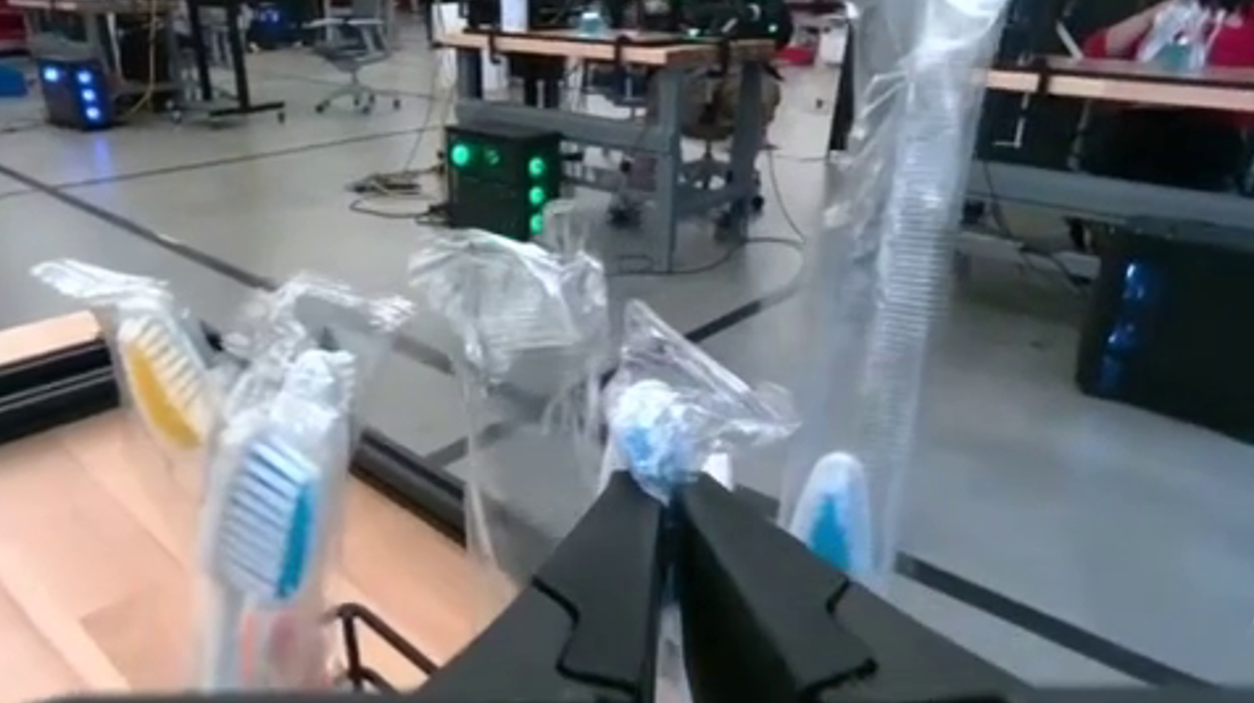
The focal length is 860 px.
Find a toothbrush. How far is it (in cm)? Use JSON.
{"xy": [259, 541], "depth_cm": 13.0}
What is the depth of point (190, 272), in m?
3.265
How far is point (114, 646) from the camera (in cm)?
34.9
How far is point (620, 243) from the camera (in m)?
3.654
